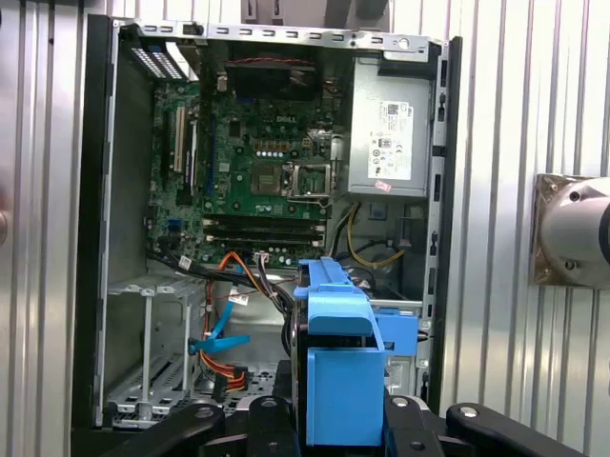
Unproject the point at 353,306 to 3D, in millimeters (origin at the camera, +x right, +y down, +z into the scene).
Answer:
(15, 22, 112)

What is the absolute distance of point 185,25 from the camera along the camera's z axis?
35.8 cm

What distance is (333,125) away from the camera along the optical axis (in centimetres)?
51.7

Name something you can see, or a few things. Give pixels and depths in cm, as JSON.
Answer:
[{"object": "disk", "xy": [343, 380], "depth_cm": 10.6}]

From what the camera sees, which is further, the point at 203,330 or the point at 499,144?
the point at 499,144

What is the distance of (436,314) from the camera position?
370mm

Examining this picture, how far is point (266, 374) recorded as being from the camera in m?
0.518

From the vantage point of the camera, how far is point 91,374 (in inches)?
14.22

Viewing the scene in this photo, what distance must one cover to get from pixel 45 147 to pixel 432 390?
588mm

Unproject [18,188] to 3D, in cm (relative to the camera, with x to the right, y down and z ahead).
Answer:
(-40.4, -6.2, 53.1)

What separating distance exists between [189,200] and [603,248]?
20.43 inches

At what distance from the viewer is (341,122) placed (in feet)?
1.557

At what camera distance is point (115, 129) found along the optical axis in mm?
375

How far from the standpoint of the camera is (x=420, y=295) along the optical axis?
1.262ft

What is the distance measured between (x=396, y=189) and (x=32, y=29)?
0.555 meters

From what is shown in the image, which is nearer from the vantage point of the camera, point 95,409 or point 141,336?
point 95,409

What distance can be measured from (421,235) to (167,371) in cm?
34.2

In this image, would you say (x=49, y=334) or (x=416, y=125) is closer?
(x=416, y=125)
